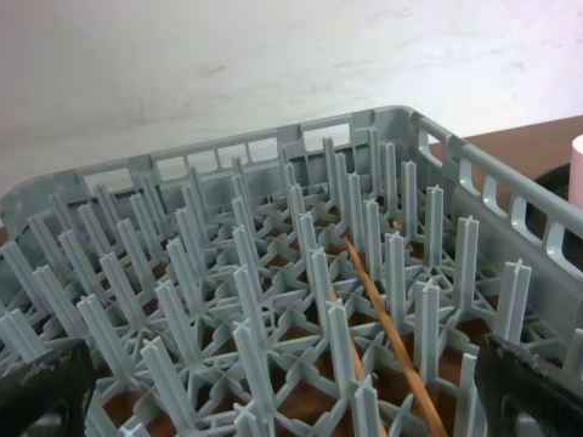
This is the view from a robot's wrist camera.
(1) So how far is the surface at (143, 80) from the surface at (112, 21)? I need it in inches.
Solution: about 3.2 inches
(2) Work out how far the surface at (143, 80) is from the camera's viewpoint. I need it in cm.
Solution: about 54.8 centimetres
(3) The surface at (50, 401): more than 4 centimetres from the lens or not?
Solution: yep
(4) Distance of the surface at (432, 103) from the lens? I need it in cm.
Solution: about 60.5 centimetres
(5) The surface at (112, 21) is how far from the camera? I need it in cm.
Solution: about 51.2 centimetres
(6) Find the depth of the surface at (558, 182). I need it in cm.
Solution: about 44.5 centimetres
